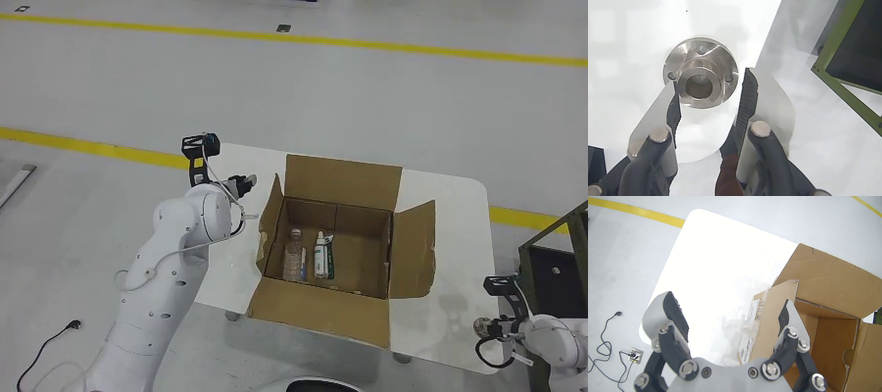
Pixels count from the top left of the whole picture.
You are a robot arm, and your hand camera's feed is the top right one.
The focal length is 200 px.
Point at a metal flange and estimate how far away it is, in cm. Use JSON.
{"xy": [701, 73], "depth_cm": 13.4}
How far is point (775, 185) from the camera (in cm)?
6.6
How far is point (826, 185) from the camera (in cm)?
111.5
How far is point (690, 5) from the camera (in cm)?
13.2
